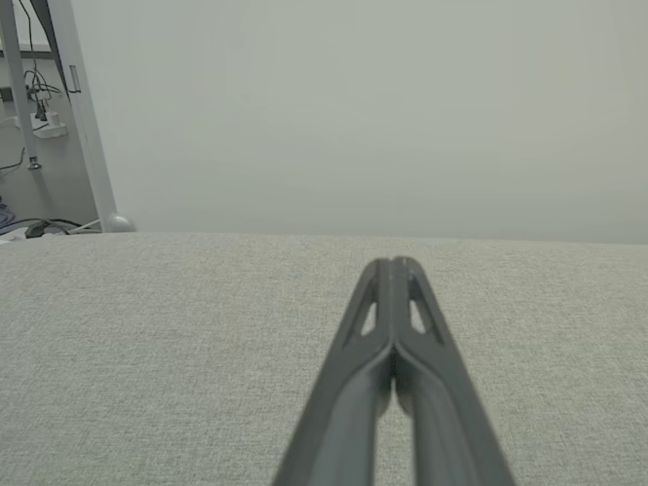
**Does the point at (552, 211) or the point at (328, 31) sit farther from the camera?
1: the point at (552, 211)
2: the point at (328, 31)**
1

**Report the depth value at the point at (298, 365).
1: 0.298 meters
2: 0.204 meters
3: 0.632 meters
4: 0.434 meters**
1

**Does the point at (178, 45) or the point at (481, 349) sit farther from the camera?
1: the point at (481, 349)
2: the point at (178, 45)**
2

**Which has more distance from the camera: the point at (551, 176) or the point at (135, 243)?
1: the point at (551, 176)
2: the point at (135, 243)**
1

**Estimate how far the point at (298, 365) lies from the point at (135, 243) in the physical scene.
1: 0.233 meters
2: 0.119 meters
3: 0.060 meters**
1

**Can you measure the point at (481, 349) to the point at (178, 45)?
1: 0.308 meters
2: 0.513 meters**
2

